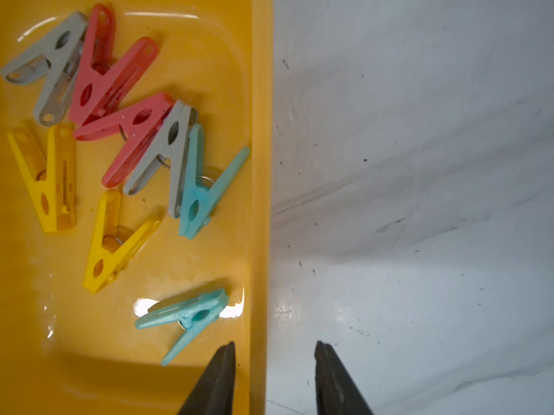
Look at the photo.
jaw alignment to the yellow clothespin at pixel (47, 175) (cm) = left: 12.6; up: 4.8
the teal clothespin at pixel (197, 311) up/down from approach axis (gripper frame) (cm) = down: 2.1
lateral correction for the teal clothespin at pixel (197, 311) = left
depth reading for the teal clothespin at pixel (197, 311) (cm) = 14.2
